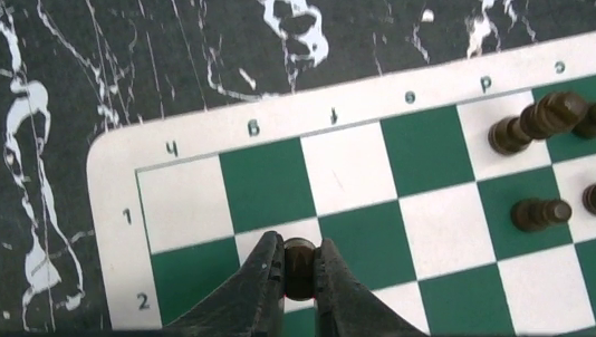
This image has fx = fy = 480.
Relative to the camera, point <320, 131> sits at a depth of 21.9 cm.
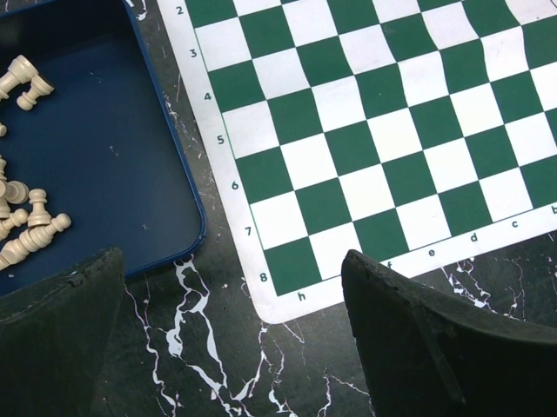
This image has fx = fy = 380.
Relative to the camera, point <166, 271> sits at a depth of 27.9 cm.
